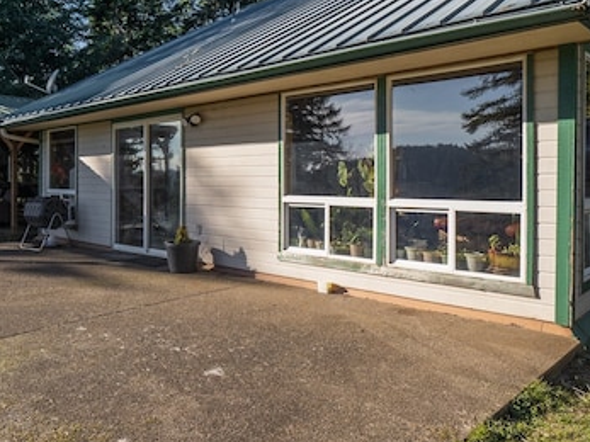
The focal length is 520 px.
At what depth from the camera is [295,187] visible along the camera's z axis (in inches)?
233

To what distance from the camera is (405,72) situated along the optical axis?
4.97 metres

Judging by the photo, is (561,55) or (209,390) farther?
(561,55)

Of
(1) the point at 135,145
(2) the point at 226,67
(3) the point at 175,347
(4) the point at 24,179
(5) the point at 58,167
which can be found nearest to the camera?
(3) the point at 175,347

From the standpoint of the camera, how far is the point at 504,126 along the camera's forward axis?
14.9 feet

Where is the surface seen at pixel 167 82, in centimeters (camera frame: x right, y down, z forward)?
(-160, -173, 628)

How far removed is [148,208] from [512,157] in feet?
16.5

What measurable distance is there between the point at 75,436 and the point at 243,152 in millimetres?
4395

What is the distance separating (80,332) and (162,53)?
7.54 metres

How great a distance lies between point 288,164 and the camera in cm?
594

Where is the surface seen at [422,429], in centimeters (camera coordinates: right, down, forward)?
(59, 100, 274)

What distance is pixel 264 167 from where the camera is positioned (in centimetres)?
614

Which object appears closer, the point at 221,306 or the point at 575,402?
the point at 575,402

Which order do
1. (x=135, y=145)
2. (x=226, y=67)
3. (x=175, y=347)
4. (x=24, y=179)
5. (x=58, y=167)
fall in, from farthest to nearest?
(x=24, y=179)
(x=58, y=167)
(x=135, y=145)
(x=226, y=67)
(x=175, y=347)

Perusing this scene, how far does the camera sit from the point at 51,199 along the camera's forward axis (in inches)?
326

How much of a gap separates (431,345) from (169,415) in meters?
2.06

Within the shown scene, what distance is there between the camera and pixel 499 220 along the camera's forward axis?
15.1 ft

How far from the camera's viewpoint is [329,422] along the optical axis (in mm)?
2752

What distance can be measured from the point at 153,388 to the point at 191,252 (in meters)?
3.66

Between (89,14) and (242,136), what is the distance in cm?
1600

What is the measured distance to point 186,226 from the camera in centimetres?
708

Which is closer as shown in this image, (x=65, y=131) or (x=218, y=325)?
(x=218, y=325)

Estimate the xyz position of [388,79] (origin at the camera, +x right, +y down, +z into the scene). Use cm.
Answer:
(85, -135, 507)
